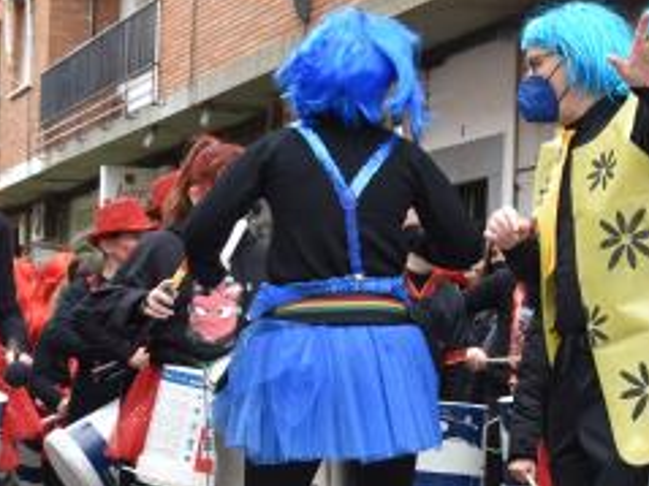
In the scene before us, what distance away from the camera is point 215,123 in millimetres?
22706

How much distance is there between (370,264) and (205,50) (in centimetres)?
1632

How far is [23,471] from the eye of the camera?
10.9 meters

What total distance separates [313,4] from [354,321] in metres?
13.2

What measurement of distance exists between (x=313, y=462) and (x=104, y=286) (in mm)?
1702

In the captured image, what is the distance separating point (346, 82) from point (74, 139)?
2199 cm

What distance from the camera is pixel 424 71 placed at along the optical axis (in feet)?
58.1

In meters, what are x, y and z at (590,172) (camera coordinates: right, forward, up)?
(0.70, 5.37, 0.19)

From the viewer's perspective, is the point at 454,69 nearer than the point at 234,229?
No

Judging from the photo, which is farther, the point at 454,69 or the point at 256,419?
the point at 454,69

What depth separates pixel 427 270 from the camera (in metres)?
7.11

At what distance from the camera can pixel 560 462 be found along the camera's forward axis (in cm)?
554

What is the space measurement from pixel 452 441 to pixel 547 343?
1212 millimetres

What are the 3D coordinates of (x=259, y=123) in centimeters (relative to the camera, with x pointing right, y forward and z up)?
(-69, 2220, 128)

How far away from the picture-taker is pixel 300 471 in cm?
534

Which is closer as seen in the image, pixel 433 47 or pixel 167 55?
pixel 433 47

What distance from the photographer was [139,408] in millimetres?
6397

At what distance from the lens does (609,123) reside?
5.35m

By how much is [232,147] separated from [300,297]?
1601 millimetres

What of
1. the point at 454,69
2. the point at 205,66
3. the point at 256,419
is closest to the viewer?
the point at 256,419

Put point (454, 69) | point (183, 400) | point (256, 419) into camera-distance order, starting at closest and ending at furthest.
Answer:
point (256, 419), point (183, 400), point (454, 69)

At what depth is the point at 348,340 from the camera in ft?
17.2

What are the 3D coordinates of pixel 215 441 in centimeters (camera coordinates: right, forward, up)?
(-30, 570, -55)
